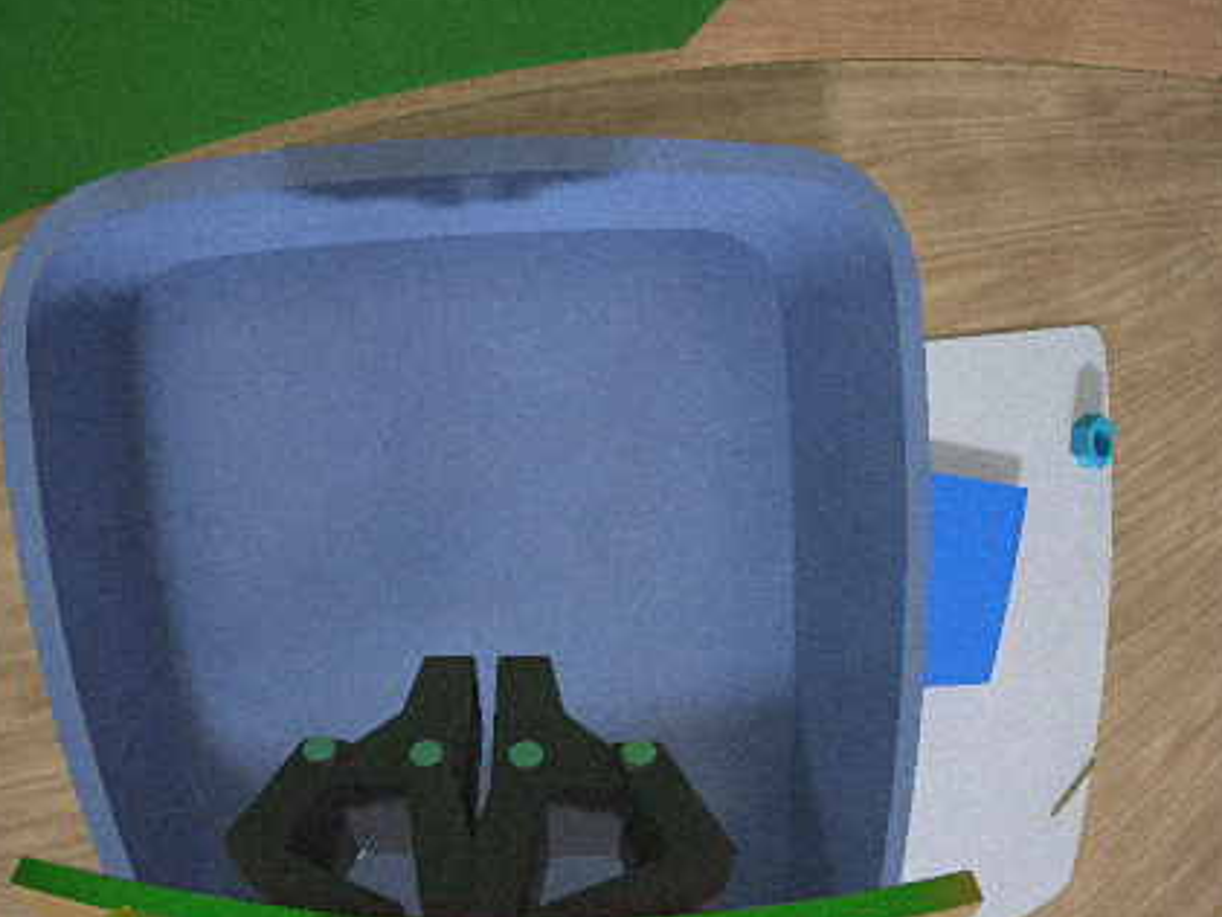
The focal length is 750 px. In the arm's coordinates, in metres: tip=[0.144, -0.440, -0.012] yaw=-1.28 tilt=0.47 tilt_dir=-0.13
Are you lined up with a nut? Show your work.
Nut: at (1101, 439)
Going straight down, the gripper lands at: (451, 583)
Gap right in the picture ≈ 0.255 m
Gap up in the picture ≈ 0.034 m
Picture right, in the arm's axes = (cos(yaw), sin(yaw)) = (cos(-1.28), sin(-1.28)) = (0.287, -0.958)
Picture up, in the arm's axes = (-sin(yaw), cos(yaw)) = (0.958, 0.287)
Move = gap right × picture right + gap up × picture up = 0.255 × (0.287, -0.958) + 0.034 × (0.958, 0.287) = (0.106, -0.235) m
Target = tip + move = (0.144, -0.440) + (0.106, -0.235) = (0.250, -0.675) m
Distance to move = √(0.106² + (-0.235)²) = 0.258 m
Lined up (within 0.02 m)? 0.258 ≥ 0.02, so no
